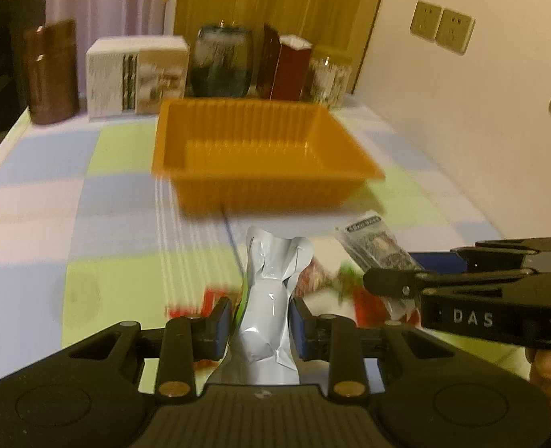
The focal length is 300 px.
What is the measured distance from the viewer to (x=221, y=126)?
44.3 centimetres

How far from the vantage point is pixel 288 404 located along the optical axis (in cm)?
5.6

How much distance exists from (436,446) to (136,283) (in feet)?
0.867

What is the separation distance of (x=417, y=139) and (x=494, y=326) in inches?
23.34

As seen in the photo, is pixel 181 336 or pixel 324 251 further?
pixel 324 251

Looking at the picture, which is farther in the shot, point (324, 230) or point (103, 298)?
point (324, 230)

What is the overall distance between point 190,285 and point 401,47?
696 millimetres

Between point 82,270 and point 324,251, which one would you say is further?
point 324,251

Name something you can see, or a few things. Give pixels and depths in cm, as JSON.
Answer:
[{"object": "crumpled silver foil packet", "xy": [270, 298], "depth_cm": 14.1}]

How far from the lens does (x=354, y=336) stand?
8.6cm

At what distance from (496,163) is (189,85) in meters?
0.614

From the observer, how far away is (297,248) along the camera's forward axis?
0.163 meters

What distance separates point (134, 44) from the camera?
0.418 meters

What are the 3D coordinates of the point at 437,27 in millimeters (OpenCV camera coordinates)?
(351, -421, 471)

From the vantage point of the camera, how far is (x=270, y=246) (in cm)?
16.2

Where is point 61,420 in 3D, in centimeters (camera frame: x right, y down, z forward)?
(-4.3, 3.9, 3.9)

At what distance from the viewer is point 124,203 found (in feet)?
1.045

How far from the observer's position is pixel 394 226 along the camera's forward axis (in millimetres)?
386
